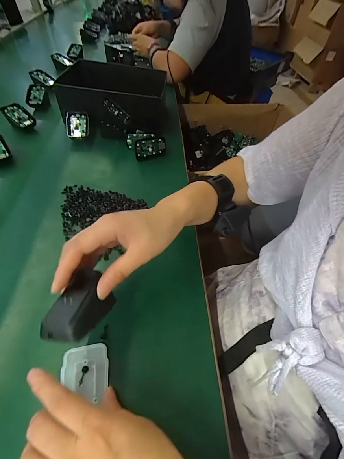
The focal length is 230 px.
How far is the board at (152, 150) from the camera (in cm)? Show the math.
Edges: (134, 151), (165, 144)
Physical size ≈ 6.9 cm
Size in the image = √((165 − 134)² + (151 − 144)²) = 32 px
Depth = focal length × physical size ÷ size in the image = 230 × 6.9 ÷ 32 = 49.6 cm
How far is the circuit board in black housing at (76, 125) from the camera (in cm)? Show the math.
Edges: (76, 112), (76, 138)
Physical size ≈ 6.0 cm
Size in the image = 138 − 112 = 26 px
Depth = focal length × physical size ÷ size in the image = 230 × 6.0 ÷ 26 = 53.1 cm
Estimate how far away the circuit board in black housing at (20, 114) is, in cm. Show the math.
Edges: (9, 104), (33, 128)
Physical size ≈ 7.7 cm
Size in the image = √((33 − 9)² + (128 − 104)²) = 34 px
Depth = focal length × physical size ÷ size in the image = 230 × 7.7 ÷ 34 = 52.1 cm
